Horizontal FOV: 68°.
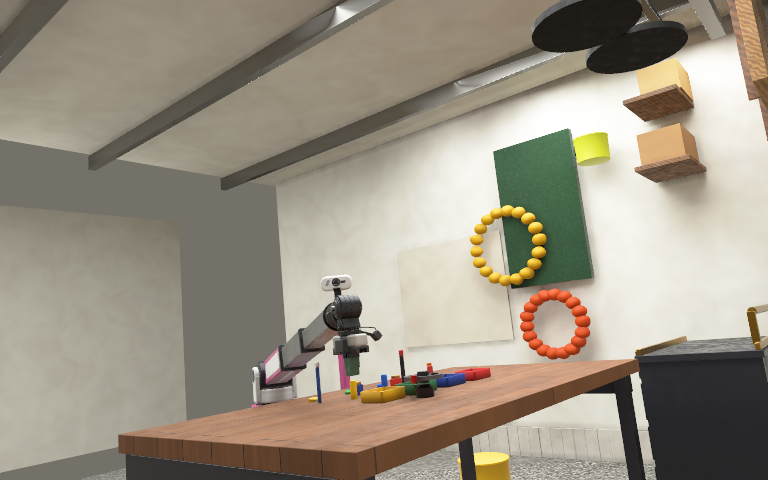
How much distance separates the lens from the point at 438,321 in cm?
503.4

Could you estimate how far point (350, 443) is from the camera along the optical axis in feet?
3.60

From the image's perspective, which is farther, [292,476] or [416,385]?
[416,385]

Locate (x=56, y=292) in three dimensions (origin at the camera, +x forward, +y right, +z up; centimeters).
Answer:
(669.7, -387.6, -62.1)

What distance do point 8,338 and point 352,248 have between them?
13.037 ft

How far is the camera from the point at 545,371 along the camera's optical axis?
215.4 centimetres

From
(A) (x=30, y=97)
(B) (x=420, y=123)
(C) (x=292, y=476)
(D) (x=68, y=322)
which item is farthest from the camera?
(D) (x=68, y=322)

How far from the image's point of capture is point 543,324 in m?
4.43

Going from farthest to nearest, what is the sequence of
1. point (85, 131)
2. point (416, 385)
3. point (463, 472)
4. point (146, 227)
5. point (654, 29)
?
point (146, 227) → point (85, 131) → point (463, 472) → point (654, 29) → point (416, 385)

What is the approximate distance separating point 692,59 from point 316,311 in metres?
4.11

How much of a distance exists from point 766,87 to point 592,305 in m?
1.98

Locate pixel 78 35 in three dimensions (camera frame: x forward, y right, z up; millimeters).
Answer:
(3245, -1752, 1173)

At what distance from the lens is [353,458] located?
1009 mm

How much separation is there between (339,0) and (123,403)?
5970 mm

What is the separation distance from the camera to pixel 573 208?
424.0cm

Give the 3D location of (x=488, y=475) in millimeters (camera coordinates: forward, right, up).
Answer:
(3395, 627, -1413)

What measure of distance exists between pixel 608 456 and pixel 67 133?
4850 mm

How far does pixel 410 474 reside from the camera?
4210 millimetres

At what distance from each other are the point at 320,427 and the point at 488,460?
2476mm

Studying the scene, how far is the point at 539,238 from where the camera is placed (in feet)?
14.16

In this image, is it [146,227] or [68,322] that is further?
[146,227]

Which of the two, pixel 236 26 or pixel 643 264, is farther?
pixel 643 264

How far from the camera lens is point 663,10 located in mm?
3390
